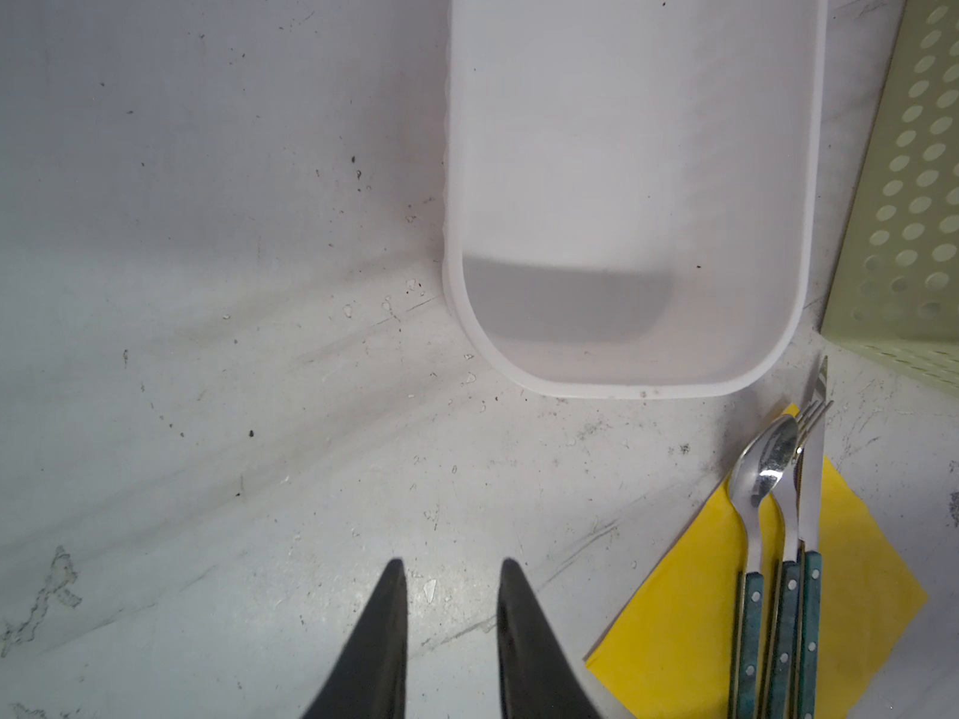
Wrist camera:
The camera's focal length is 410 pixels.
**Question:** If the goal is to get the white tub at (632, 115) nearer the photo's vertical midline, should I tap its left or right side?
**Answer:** Right.

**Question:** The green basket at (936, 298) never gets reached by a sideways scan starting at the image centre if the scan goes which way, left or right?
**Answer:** Left.

